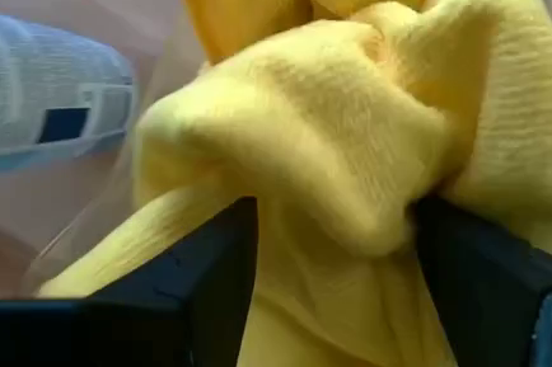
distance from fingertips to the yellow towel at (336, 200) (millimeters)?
20
